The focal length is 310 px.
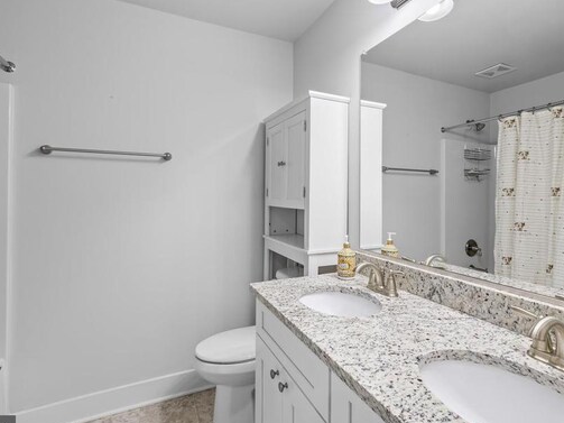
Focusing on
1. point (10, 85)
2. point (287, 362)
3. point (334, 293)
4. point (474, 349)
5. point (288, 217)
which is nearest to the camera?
point (474, 349)

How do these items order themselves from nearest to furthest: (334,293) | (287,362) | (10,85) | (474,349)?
1. (474,349)
2. (287,362)
3. (334,293)
4. (10,85)

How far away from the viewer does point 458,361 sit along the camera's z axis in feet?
2.47

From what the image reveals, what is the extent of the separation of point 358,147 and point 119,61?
150 centimetres

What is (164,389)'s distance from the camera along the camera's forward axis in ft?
6.59

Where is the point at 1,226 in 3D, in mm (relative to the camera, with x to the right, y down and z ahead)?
(-1414, 71, 1657)

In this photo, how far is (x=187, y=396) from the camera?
2.04 m

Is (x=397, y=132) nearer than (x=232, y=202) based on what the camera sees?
Yes

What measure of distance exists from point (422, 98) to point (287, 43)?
1.43 m

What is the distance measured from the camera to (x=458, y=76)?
1.09 m

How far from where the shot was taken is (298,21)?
2020mm

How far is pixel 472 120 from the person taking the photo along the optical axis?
1030mm

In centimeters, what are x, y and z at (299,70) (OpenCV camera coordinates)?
(13, -102, 221)

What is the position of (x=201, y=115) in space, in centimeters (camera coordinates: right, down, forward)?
(-53, -64, 207)

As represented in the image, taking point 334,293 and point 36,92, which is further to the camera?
point 36,92

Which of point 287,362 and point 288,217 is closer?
point 287,362

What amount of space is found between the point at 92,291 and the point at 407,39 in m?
2.11

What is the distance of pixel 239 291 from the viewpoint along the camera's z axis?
2.21 metres

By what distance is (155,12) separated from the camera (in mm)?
1946

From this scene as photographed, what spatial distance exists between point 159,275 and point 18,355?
76cm

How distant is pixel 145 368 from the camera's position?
199 centimetres

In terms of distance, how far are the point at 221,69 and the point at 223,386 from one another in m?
1.93

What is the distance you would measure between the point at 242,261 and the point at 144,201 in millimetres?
754
